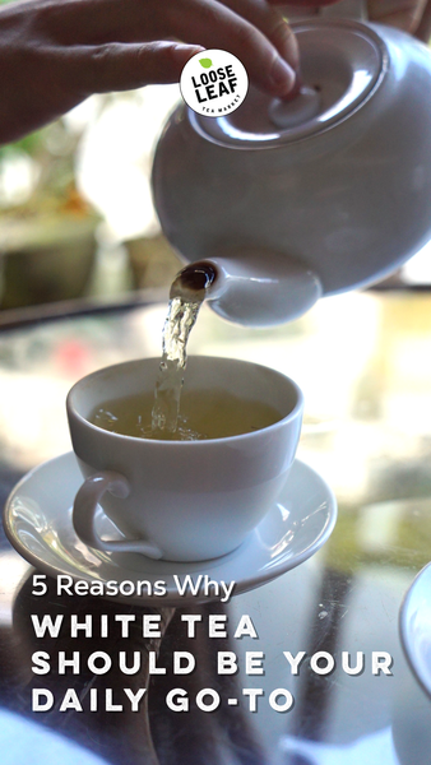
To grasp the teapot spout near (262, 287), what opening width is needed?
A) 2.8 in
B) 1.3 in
B)
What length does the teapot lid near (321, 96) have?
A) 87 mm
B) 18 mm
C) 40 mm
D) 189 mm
A)
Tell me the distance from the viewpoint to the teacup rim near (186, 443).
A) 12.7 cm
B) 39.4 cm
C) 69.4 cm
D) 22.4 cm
B)
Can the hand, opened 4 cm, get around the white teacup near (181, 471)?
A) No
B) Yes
A)
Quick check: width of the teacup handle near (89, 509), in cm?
2.4 cm
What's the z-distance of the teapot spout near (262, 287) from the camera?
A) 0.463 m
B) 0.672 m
A)
